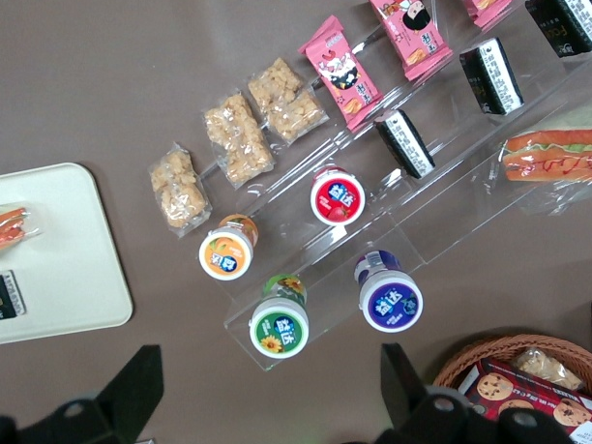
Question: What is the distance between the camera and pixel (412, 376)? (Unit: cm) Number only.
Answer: 11.2

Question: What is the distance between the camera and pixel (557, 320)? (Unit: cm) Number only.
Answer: 57.6

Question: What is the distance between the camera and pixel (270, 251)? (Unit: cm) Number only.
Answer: 56.7

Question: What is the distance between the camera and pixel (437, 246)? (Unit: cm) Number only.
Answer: 55.4

